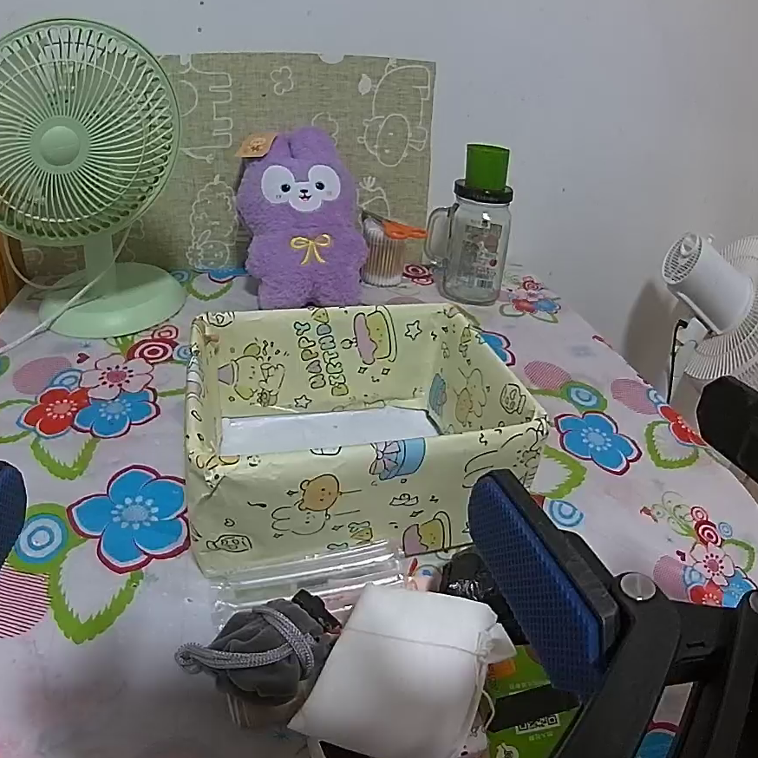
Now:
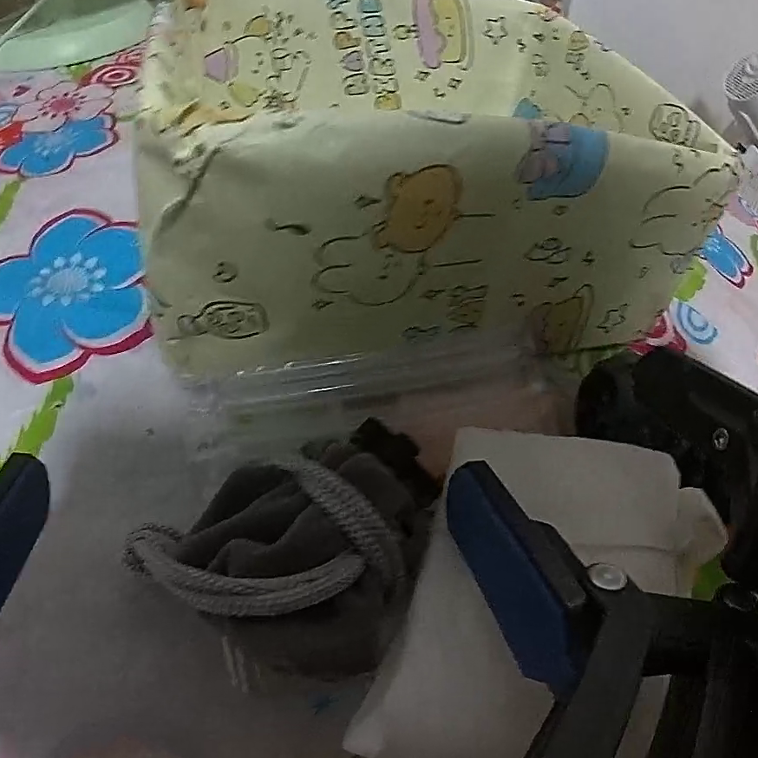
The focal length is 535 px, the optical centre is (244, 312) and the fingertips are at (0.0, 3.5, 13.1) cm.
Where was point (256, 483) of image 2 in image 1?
[244, 619]
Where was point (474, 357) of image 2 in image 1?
[369, 558]
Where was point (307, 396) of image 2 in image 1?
[276, 580]
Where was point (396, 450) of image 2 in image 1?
[313, 604]
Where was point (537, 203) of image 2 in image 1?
[387, 480]
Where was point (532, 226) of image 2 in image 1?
[388, 490]
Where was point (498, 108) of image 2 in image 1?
[418, 387]
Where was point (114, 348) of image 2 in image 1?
[167, 555]
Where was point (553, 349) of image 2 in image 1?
[431, 548]
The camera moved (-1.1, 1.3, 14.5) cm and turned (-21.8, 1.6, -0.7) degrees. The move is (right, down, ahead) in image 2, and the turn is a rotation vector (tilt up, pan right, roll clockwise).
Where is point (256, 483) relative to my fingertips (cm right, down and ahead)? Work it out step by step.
In image 1: (244, 619)
Lens distortion: too large to triangulate
Depth by eye ≈ 11.8 cm
Right of the camera = (x - centre x) × depth / focal length = (256 - 244) × 11.8 / 535 = 0.3 cm
Down from the camera = (y - centre y) × depth / focal length = (483 - 312) × 11.8 / 535 = 3.8 cm
From the fingertips = (right, down, depth) - fingertips = (0.3, 3.8, 11.8) - (0.0, 3.5, 13.1) = (0.3, 0.3, -1.3) cm
Between the fingers? yes
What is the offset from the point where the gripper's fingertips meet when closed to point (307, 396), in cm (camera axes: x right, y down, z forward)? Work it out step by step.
In image 1: (276, 580)
Lens distortion: large, but it has little effect on this depth
Without the rotation = (276, 580) rotated by (21.8, -1.6, 0.7) degrees = (257, 357)
Parallax in x = 257 - 307 = -50 px
Pixels from centre = 257 - 244 = 13 px
Depth = (focal length × move right - pixels from centre × move ahead) / parallax = (535 × (-1.1) - 13 × 14.5) / (-50) = (-588.5 - 188.5) / (-50) = -777 / (-50) = 15.5 cm
Right of the camera = (x - centre x) × depth / focal length = (307 - 244) × 15.5 / 535 = 1.8 cm
Down from the camera = (y - centre y) × depth / focal length = (396 - 312) × 15.5 / 535 = 2.4 cm
From the fingertips = (right, down, depth) - fingertips = (1.8, 2.4, 15.5) - (0.0, 3.5, 13.1) = (1.8, -1.1, 2.4) cm
Between the fingers? no
